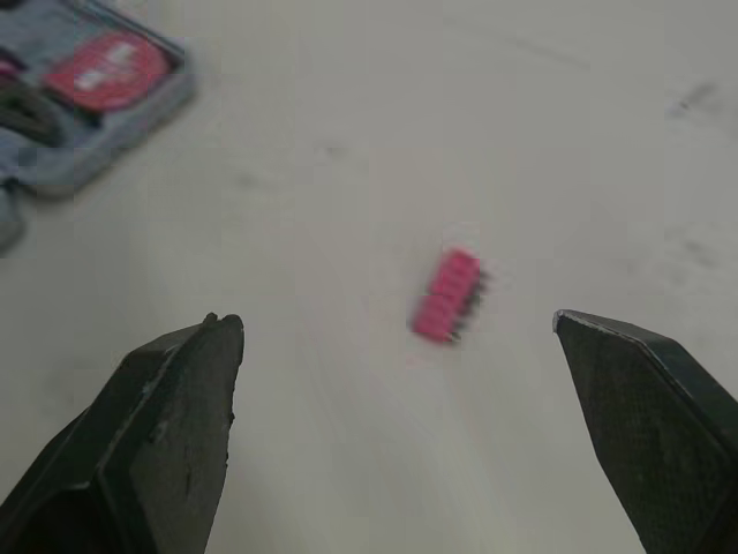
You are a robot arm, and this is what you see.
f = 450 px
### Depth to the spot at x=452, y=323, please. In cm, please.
21.3 cm or so.

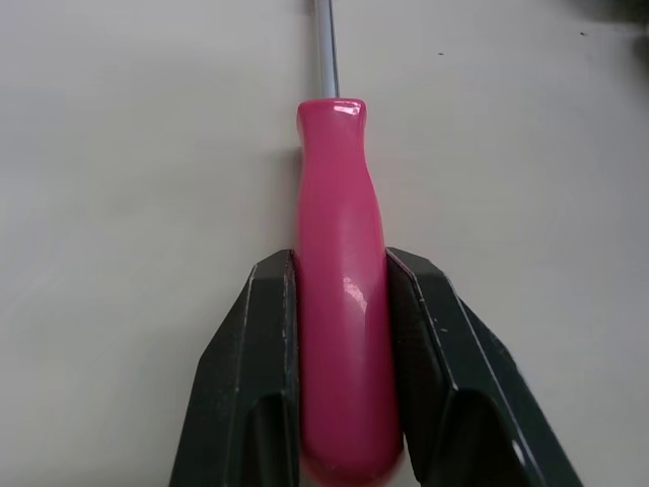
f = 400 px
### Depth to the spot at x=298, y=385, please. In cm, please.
7.1 cm or so.

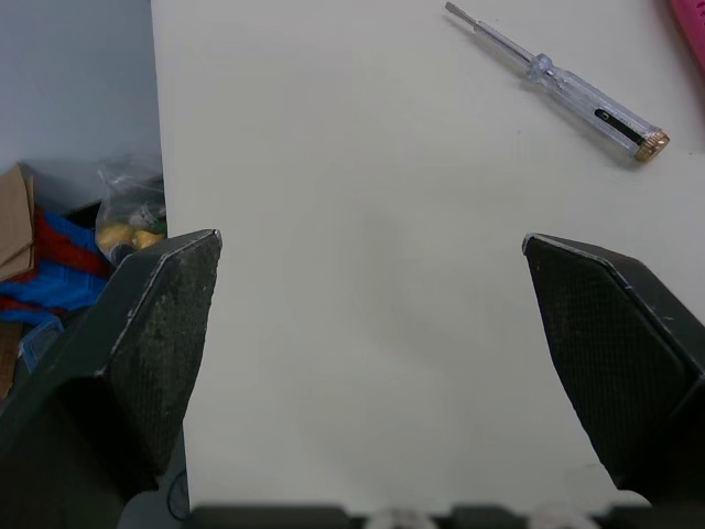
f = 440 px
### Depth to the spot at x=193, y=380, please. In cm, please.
8.1 cm or so.

